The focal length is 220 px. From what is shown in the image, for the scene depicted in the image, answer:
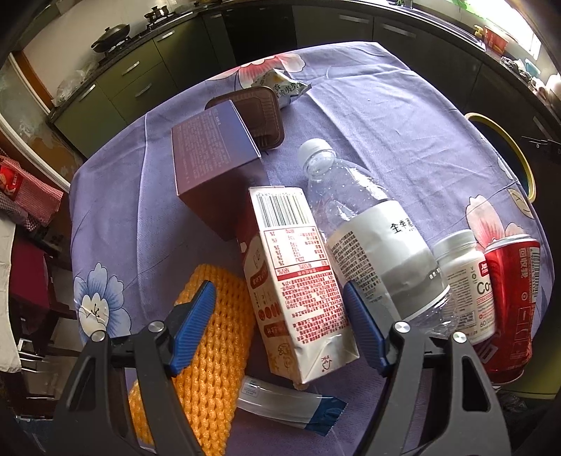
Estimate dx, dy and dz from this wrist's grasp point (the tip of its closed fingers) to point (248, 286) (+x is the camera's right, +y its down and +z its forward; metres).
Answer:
(-0.019, 0.001, 0.004)

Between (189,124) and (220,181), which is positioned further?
(189,124)

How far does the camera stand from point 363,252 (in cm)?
10.9

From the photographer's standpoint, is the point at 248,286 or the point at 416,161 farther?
the point at 416,161

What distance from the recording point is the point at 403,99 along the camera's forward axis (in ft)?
0.76

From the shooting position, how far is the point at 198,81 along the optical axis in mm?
1329

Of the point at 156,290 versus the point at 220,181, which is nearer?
the point at 220,181

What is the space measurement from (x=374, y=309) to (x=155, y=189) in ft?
0.80

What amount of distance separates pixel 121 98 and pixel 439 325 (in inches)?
69.20

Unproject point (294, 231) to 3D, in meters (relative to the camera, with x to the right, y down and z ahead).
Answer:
(0.009, 0.001, 0.115)

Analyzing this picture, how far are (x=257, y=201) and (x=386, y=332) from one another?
91mm

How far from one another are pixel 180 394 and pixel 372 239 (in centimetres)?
13.8

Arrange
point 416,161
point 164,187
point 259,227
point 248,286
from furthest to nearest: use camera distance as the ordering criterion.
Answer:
point 164,187, point 416,161, point 248,286, point 259,227

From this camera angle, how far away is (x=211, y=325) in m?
0.12

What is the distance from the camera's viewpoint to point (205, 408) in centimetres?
8.4

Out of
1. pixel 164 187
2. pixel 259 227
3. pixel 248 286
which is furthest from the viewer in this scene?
pixel 164 187

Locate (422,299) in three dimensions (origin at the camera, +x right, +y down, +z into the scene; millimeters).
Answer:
(76, 36, 91)

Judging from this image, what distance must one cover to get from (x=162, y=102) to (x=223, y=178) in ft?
5.53

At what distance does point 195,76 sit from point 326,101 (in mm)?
1626

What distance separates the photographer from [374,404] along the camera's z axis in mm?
112

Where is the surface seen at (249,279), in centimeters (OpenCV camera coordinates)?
(-1.8, 3.0, 13.0)

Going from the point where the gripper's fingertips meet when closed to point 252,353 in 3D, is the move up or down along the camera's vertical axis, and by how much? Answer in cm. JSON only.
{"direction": "down", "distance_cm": 5.7}

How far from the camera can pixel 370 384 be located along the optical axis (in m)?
0.12

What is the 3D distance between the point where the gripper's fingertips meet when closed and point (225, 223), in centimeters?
6.2

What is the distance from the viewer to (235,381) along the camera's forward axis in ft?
0.34

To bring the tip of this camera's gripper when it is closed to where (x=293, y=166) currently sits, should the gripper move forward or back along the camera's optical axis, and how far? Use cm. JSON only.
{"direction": "forward", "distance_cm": 7.3}

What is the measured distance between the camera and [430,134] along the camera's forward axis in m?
0.20
